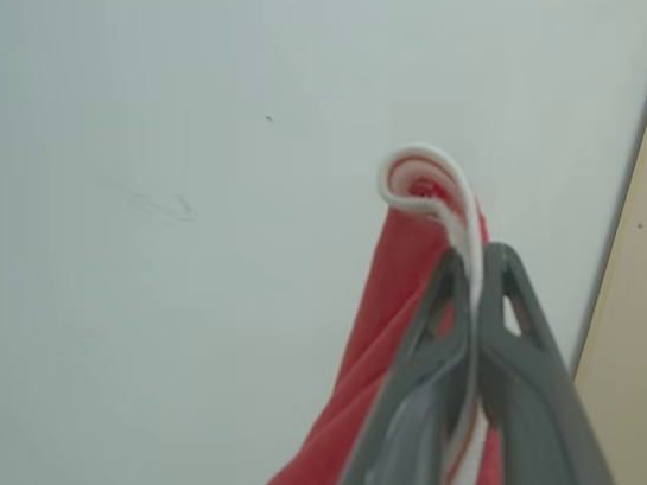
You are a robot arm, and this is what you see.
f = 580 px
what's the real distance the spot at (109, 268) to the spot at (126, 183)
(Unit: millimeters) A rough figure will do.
48 millimetres
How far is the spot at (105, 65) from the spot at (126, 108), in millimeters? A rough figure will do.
24 millimetres
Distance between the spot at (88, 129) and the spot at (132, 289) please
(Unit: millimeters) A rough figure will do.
90 millimetres
